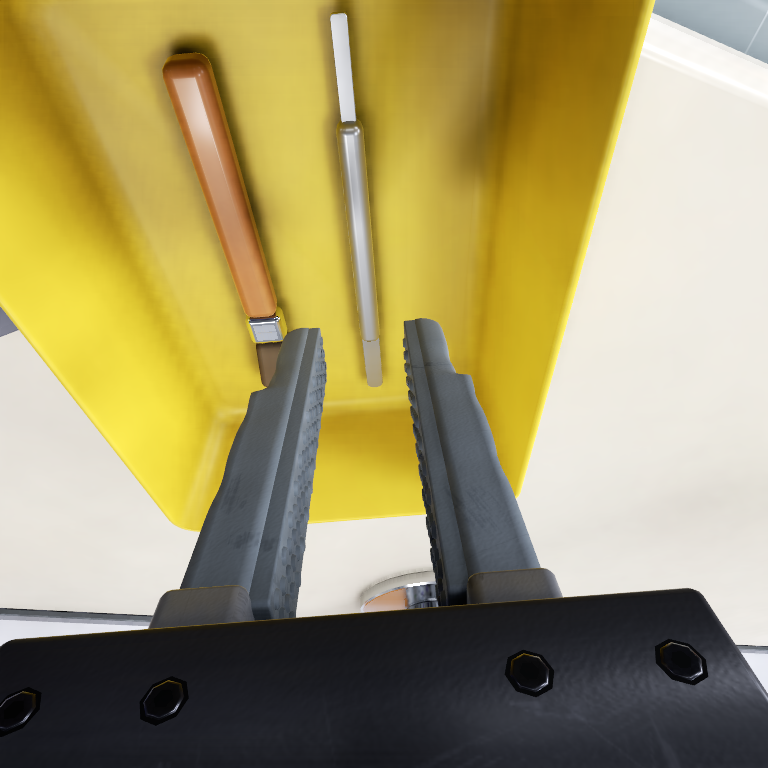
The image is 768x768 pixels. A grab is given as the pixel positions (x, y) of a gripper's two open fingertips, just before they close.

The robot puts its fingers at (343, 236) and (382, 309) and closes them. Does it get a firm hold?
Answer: No

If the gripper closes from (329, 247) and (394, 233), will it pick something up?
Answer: Yes

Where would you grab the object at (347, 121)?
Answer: [[316, 209], [399, 202]]

